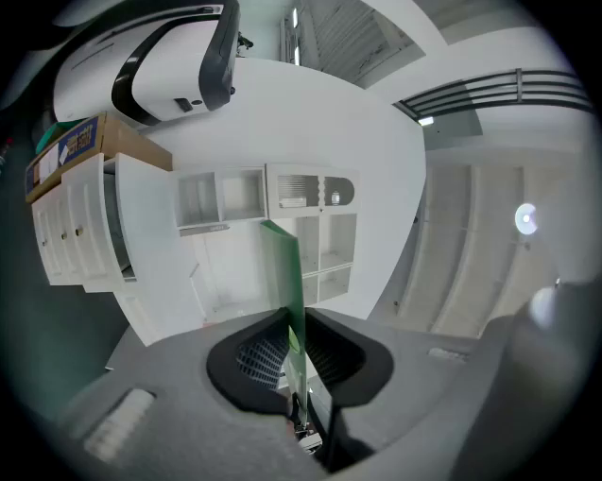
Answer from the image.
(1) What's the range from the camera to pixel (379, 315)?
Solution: Roughly 4516 mm.
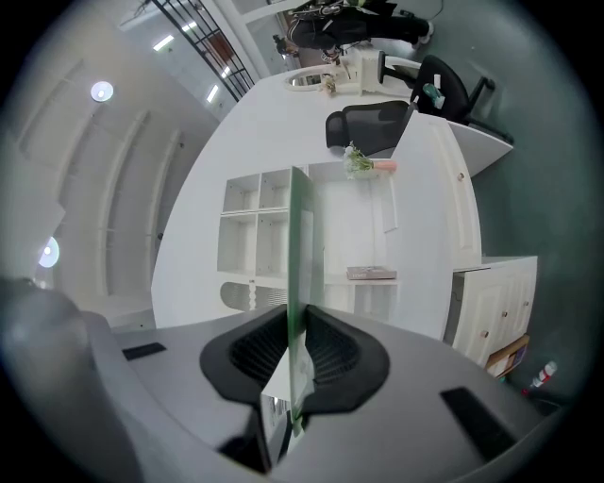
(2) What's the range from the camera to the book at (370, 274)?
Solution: Roughly 731 mm.
